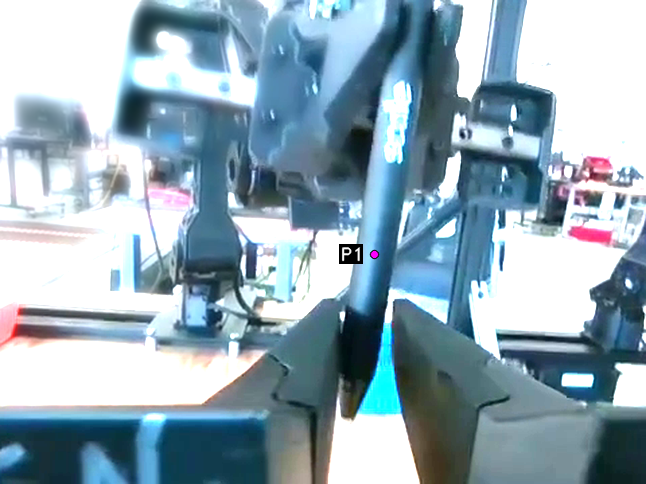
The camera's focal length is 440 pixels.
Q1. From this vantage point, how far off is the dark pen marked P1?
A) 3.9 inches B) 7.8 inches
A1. A

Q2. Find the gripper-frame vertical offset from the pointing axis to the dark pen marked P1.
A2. 0.8 inches up

